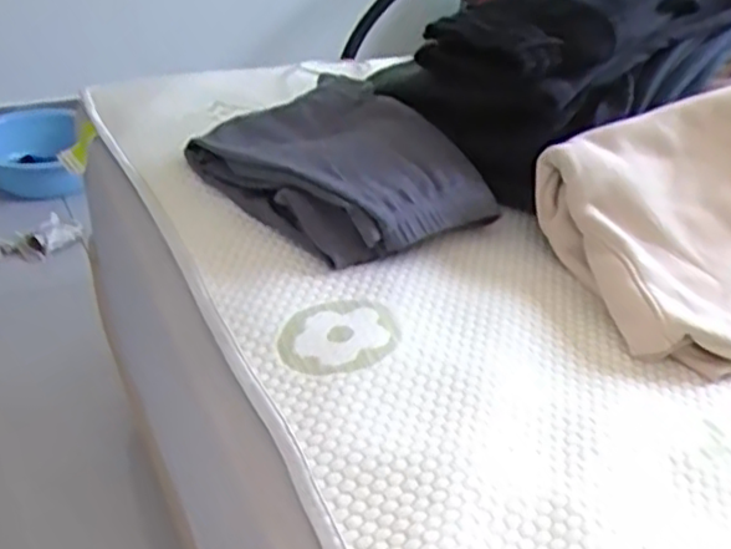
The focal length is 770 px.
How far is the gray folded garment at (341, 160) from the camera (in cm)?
78.2
